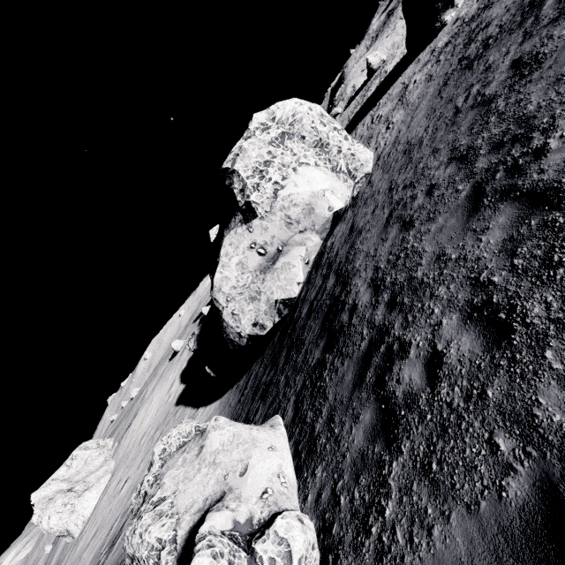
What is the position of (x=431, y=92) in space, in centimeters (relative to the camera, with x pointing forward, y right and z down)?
(1472, 775, -991)

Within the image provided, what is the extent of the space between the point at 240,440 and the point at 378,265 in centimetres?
600

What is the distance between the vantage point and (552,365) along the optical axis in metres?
2.86

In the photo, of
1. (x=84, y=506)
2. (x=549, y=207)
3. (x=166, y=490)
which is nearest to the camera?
(x=549, y=207)

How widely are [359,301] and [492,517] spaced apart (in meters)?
5.96

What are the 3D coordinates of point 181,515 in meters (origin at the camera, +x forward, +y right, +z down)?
(5.24, -1.87, 4.31)

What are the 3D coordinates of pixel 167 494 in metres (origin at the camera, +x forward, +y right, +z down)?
(5.85, -2.38, 4.39)

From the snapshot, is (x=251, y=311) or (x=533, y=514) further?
(x=251, y=311)

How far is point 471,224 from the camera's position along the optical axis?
5.46 meters

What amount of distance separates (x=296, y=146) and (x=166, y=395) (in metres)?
37.4

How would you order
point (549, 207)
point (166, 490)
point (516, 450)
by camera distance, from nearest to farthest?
point (516, 450), point (549, 207), point (166, 490)

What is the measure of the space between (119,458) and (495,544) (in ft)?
162

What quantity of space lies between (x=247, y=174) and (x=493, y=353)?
44.5 ft

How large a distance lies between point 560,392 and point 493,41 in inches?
551

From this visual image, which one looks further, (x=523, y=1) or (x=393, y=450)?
(x=523, y=1)

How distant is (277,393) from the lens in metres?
10.6

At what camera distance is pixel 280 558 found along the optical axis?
3.66 metres

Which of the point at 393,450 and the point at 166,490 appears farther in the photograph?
the point at 166,490

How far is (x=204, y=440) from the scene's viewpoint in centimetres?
681

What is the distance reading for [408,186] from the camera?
32.8 ft

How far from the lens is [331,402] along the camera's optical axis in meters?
6.52

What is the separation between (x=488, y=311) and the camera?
396cm

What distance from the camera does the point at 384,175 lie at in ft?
45.5
